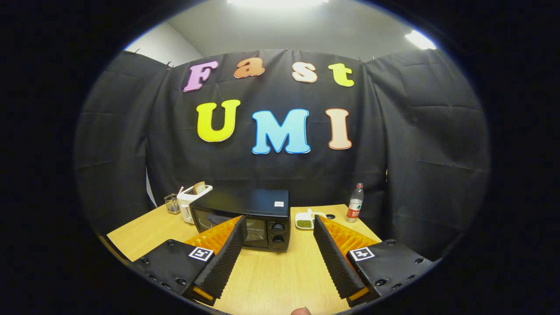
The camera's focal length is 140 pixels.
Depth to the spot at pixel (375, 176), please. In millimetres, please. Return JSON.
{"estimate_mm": 810}

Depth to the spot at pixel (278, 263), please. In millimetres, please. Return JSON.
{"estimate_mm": 315}

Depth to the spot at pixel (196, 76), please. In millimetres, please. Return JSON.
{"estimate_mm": 812}

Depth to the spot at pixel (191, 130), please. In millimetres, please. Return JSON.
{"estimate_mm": 846}

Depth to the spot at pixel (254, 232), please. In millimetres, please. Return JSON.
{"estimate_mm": 364}

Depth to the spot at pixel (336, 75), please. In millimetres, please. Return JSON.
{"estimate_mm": 820}

